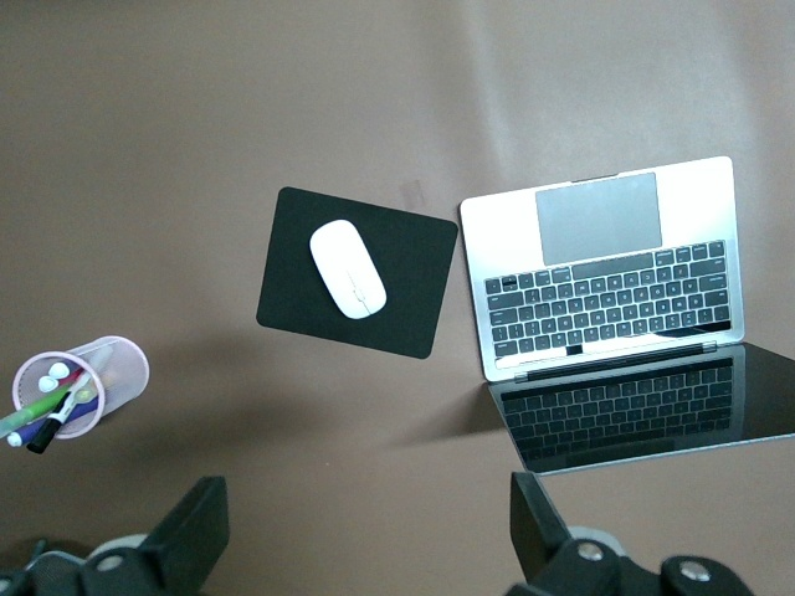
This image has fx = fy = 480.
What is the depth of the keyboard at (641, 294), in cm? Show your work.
Physical size ≈ 27.0 cm
Edges: (490, 315), (726, 283)
Apparent size = √((726 − 490)² + (315 − 283)²) = 238 px
Distance = focal length × physical size ÷ apparent size = 480 × 27.0 ÷ 238 = 54.5 cm
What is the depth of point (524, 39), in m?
0.514
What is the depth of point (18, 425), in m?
0.427
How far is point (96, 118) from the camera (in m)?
0.532
